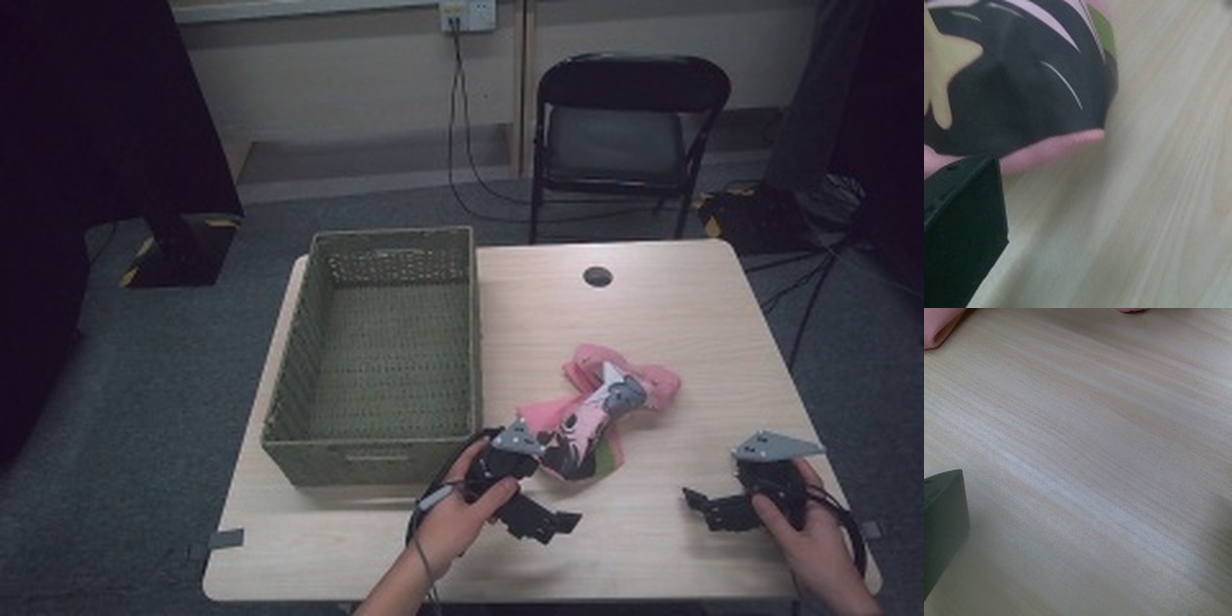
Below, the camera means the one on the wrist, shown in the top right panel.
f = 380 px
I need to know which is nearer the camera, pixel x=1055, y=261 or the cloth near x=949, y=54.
the cloth near x=949, y=54
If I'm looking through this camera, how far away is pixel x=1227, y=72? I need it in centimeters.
19.7 cm
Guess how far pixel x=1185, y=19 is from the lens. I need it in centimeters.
20.9 cm
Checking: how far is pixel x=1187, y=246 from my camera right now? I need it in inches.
5.9 in
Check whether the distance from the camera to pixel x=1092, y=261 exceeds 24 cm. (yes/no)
no
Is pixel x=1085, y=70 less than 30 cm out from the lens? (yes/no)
yes
